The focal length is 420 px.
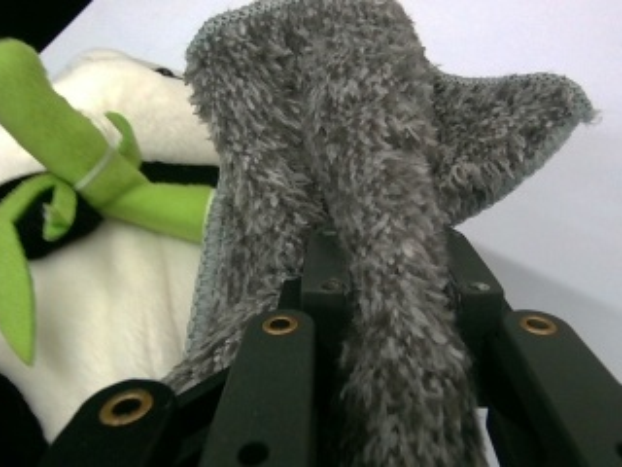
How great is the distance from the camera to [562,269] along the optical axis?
175 mm

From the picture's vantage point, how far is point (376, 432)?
2.55 inches

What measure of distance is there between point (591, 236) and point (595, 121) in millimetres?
63

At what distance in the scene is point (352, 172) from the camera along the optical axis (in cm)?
8.8

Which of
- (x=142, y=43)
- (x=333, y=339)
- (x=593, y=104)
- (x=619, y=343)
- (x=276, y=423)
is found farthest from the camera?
(x=142, y=43)

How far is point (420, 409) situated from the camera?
0.063 metres

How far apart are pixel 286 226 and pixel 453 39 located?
0.218 metres

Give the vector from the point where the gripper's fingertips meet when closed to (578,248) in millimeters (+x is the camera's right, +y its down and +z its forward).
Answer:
(99, 0, 64)

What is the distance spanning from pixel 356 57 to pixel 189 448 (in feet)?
0.276

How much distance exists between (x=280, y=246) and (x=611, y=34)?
0.762 ft

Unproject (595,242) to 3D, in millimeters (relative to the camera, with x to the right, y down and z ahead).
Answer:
(125, 4, 173)

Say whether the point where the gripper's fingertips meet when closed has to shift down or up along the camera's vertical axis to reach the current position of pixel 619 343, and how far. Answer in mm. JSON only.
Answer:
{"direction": "down", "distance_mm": 37}

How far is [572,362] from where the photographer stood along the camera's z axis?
0.189 feet

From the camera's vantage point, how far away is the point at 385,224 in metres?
0.081

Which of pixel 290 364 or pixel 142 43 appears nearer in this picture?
pixel 290 364

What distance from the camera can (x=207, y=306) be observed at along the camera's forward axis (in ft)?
0.330

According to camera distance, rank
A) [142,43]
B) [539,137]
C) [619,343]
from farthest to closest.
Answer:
[142,43]
[619,343]
[539,137]

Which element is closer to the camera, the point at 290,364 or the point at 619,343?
the point at 290,364

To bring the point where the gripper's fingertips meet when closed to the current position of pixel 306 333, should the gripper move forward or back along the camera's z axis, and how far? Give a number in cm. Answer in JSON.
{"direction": "back", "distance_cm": 4.3}

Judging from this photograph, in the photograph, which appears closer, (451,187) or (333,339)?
(333,339)

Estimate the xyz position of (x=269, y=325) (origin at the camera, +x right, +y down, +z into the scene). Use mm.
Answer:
(-7, 16, 72)

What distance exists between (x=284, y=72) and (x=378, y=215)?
0.154 ft

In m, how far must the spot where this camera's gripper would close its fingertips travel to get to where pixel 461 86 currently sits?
0.054

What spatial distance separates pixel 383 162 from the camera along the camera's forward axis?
0.283 feet

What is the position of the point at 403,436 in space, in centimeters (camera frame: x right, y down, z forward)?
(1.4, 3.0, 6.2)

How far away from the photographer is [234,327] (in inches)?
3.52
